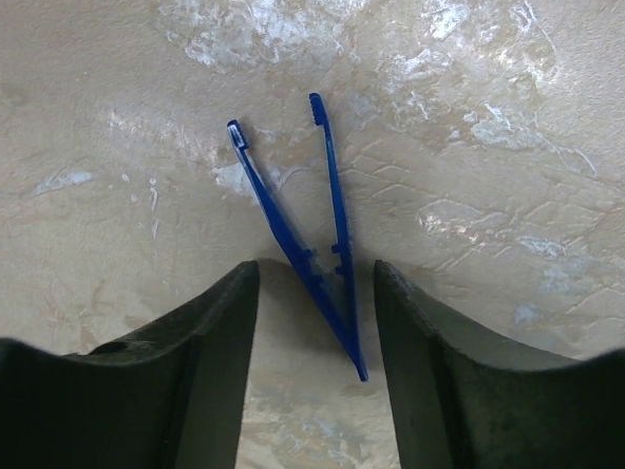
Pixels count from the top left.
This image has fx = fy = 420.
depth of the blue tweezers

0.158 m

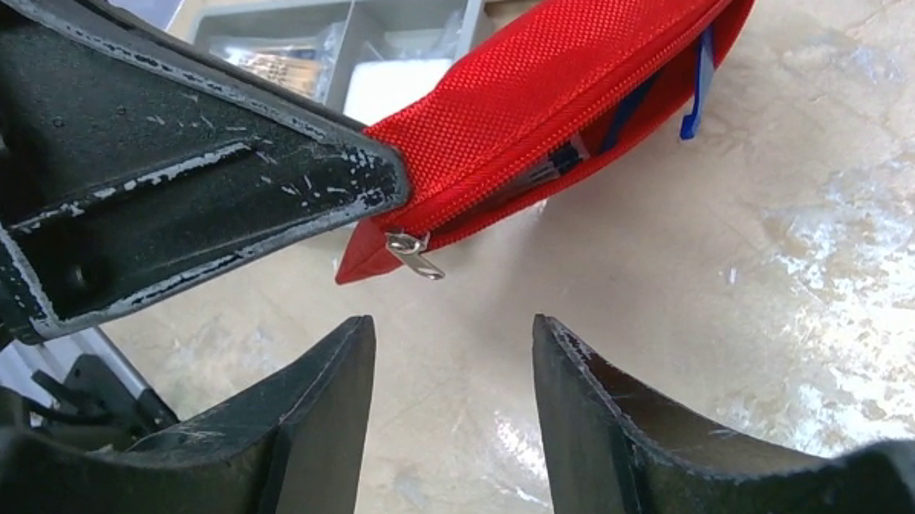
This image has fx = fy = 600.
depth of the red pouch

0.135 m

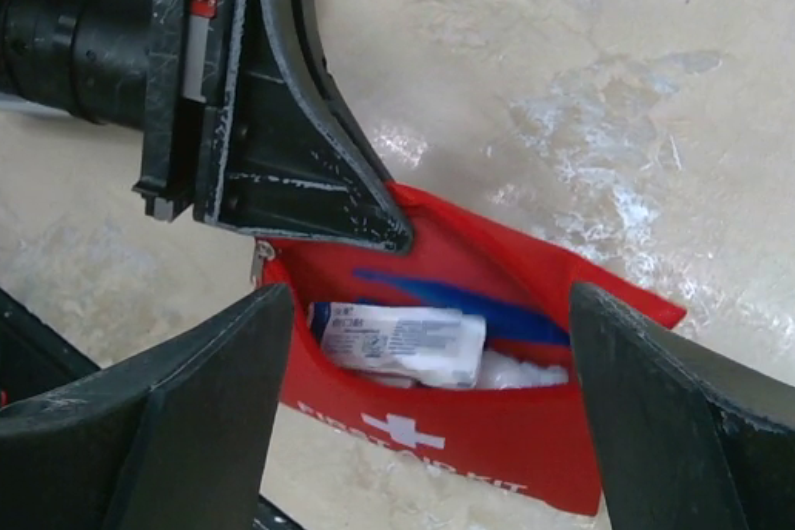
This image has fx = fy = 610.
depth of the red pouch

0.255 m

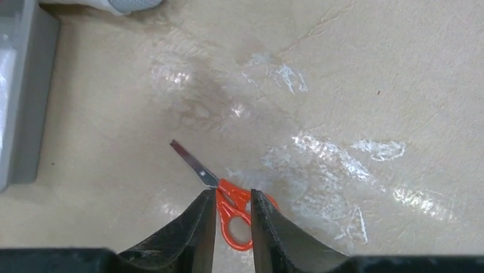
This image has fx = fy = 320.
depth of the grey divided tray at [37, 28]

0.220 m

